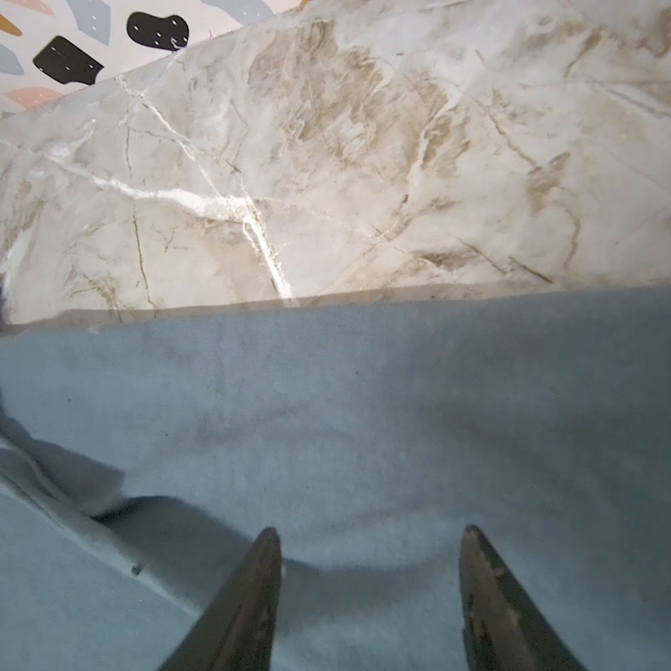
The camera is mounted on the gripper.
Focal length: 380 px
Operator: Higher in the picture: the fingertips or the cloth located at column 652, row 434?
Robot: the cloth located at column 652, row 434
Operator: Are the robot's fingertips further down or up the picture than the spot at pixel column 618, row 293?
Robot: down
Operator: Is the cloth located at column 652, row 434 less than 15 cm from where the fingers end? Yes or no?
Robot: yes
